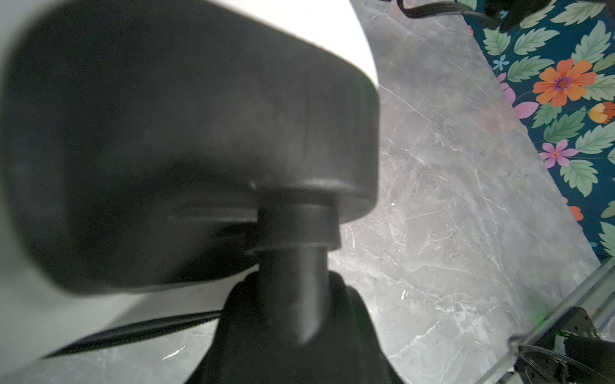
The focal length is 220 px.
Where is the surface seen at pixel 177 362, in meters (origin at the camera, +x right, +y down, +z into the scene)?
(-0.104, 0.139, 0.190)

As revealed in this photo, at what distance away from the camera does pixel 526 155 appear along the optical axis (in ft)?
1.53

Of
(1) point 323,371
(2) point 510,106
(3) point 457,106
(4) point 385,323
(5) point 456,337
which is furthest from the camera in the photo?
(2) point 510,106

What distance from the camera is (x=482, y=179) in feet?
1.30

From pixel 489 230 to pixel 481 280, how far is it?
87 mm

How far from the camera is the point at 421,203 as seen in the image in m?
0.33

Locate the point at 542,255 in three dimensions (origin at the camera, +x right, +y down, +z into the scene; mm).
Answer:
(447, 104, 388)

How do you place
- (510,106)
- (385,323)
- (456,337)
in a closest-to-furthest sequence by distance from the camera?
(385,323)
(456,337)
(510,106)

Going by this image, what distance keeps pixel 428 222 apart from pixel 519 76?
51.5 cm

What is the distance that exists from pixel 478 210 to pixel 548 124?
1.185 ft

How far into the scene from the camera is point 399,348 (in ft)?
0.84

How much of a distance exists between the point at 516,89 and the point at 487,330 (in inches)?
22.28

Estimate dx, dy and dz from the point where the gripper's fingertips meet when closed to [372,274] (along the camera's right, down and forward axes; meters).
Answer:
(0.099, 0.044, 0.179)

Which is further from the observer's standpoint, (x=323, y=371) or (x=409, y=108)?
(x=409, y=108)

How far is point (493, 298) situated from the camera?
0.32 m

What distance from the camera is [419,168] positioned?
352mm

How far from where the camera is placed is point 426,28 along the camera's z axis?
48.5 centimetres

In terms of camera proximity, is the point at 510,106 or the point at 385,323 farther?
the point at 510,106

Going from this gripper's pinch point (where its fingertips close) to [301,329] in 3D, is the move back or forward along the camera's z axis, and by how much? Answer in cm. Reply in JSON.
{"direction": "back", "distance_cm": 4.3}

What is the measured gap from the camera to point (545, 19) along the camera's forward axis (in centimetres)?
47.8

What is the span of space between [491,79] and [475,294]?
1.597 ft

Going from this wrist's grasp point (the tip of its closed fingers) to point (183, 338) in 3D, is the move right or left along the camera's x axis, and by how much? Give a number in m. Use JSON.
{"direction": "left", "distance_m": 0.101}

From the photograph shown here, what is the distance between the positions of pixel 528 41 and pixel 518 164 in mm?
299

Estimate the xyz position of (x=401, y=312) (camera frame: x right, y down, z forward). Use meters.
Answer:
(0.133, 0.140, 0.270)

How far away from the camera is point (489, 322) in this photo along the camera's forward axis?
1.013 feet

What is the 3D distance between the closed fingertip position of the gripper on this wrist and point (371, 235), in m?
0.22

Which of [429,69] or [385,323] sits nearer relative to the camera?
[385,323]
